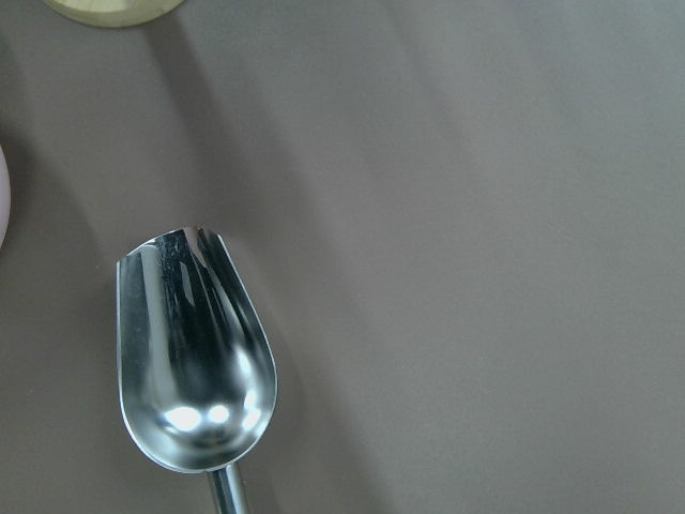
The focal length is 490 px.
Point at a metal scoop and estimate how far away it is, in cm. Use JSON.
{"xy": [198, 353], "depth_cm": 30.3}
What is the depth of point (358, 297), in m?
0.322
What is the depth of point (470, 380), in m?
0.321
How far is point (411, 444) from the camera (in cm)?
32.6
